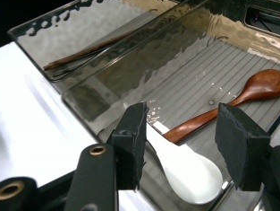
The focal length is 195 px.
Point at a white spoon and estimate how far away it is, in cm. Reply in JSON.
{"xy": [184, 168], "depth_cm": 17.4}
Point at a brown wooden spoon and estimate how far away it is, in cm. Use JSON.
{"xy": [241, 97], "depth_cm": 22.9}
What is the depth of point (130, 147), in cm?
7.1
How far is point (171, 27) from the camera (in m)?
0.24
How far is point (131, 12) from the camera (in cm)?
38.5
